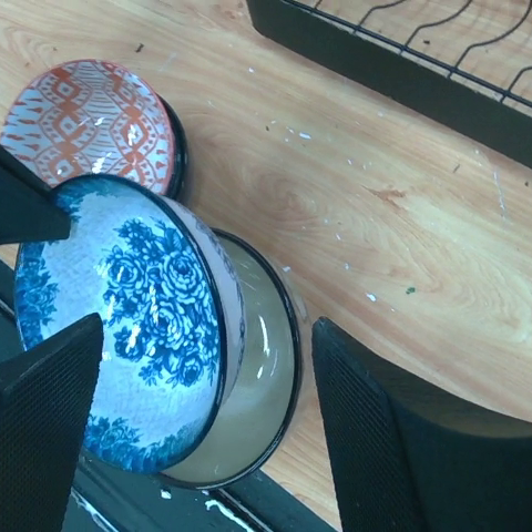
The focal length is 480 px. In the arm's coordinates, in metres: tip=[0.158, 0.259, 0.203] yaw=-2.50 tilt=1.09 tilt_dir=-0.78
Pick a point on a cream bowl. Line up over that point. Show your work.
Cream bowl: pixel (263, 355)
Where the gripper would land: (216, 328)
Offset right in the image ≈ 0.002 m
Offset up in the image ≈ -0.008 m
Image right, in the arm's axes = (cos(yaw), sin(yaw)) = (cos(-2.50), sin(-2.50)) = (-0.801, -0.598)
Image up, in the arm's axes = (-sin(yaw), cos(yaw)) = (0.598, -0.801)
Move = offset right × image right + offset up × image up = 0.002 × (-0.801, -0.598) + (-0.008) × (0.598, -0.801) = (-0.006, 0.005) m
Goal = tip + move = (0.158, 0.259) + (-0.006, 0.005) = (0.152, 0.264) m
Length of the move = √((-0.006)² + 0.005²) = 0.008 m
Lined up before the move (within 0.02 m)? 0.008 < 0.02, so yes
